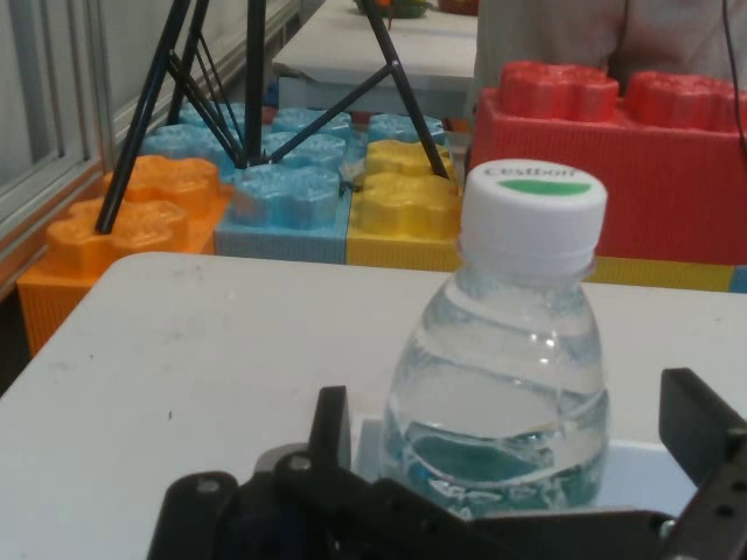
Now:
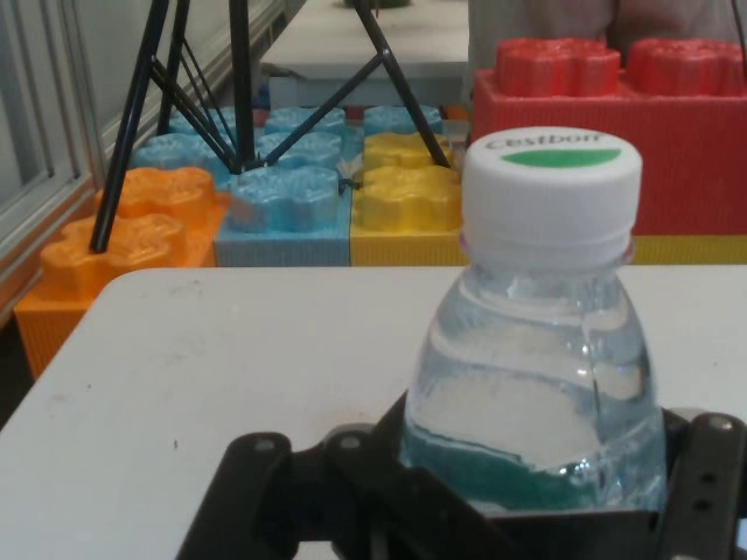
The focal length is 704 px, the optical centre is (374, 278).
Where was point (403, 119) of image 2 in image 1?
[407, 128]
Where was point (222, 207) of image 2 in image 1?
[225, 199]
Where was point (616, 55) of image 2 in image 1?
[615, 84]
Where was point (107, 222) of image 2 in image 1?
[114, 205]
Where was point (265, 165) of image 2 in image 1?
[270, 162]
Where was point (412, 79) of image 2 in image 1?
[418, 90]
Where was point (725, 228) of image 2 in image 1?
[707, 257]
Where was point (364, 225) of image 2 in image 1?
[361, 227]
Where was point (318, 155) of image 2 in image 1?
[321, 157]
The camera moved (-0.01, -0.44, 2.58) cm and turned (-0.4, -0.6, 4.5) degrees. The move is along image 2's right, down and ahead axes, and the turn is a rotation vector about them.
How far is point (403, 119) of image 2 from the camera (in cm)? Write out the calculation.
Same point in image 1: (407, 128)
Lens distortion: small
Corrected for the turn = (407, 128) rotated by (0.4, 0.6, -4.5) degrees = (402, 120)
Parallax in x = 402 - 403 = -1 px, too small to triangulate
Depth by eye ≈ 106.0 cm
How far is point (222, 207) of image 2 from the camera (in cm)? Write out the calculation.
Same point in image 1: (225, 199)
Lens distortion: small
Corrected for the turn = (225, 199) rotated by (0.4, 0.6, -4.5) degrees = (227, 206)
Parallax in x = 227 - 222 = 5 px, too small to triangulate
Depth by eye ≈ 85.4 cm
